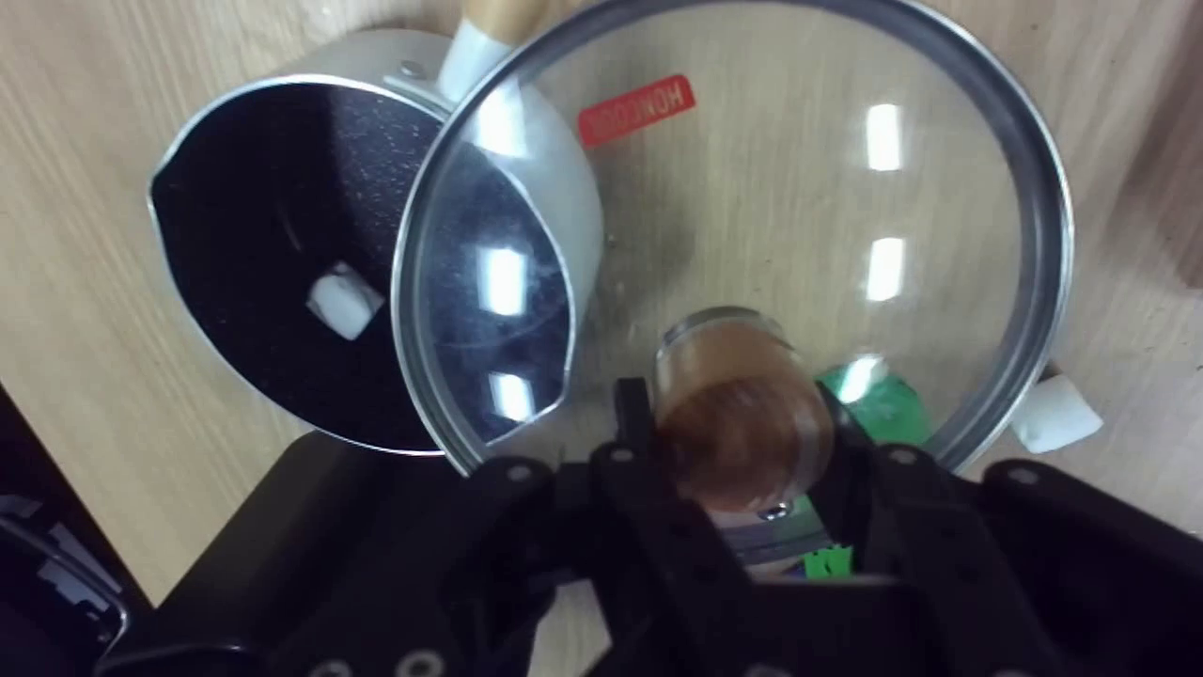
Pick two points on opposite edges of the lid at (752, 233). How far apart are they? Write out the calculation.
Physical size ≈ 16.8 cm
Opposite edges: (401, 236), (1069, 232)
Size in the image = sqrt((1069 - 401)^2 + (236 - 232)^2) = 668 px
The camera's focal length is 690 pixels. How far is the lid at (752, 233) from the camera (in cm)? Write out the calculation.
Distance = focal length * physical size / size in the image = 690 * 16.8 / 668 = 17.4 cm
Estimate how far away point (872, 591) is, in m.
0.095
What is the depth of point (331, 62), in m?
0.240
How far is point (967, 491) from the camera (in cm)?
12.4
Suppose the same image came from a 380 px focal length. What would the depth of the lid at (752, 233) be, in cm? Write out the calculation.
Distance = focal length * physical size / size in the image = 380 * 16.8 / 668 = 9.6 cm
